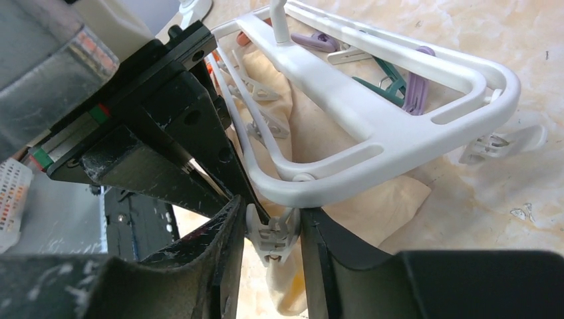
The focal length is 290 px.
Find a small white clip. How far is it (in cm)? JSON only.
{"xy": [273, 237], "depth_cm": 13.6}
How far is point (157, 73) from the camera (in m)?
0.107
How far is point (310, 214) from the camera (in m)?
0.115
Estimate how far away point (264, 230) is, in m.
0.138
